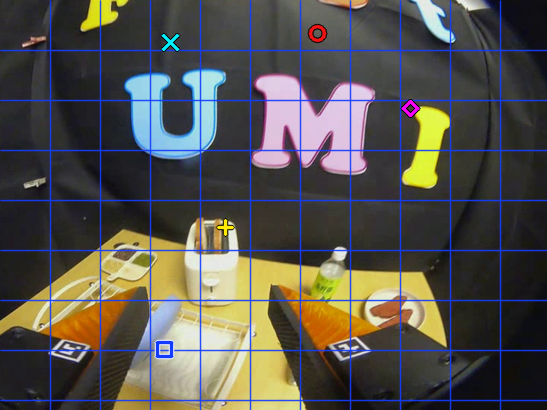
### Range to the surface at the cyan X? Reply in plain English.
The camera is separated from the surface at the cyan X by 55.5 centimetres.

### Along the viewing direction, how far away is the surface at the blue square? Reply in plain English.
The camera depth at the surface at the blue square is 38.6 centimetres.

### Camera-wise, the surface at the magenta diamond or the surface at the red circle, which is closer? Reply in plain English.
Between the surface at the red circle and the surface at the magenta diamond, the nearer to the camera turns out to be the surface at the red circle.

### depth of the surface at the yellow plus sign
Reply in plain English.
As far as I can tell, the surface at the yellow plus sign is 64.7 centimetres from the camera.

